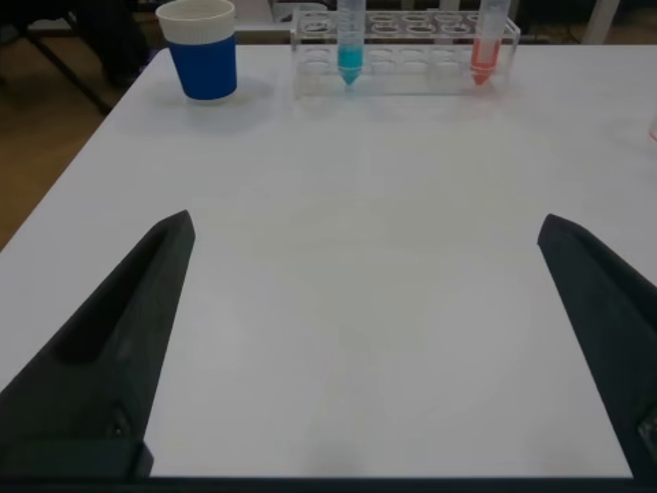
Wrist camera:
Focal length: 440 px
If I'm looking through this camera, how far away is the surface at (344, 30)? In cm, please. Somewhere near 45.2 centimetres.
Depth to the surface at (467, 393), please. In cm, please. The depth is 24.0 centimetres.
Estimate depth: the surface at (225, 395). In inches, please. Roughly 9.5 inches.
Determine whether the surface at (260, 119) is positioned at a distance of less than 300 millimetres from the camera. no
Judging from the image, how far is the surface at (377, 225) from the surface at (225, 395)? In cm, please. About 16.8 centimetres apart.
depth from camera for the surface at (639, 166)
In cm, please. About 39.6 centimetres.
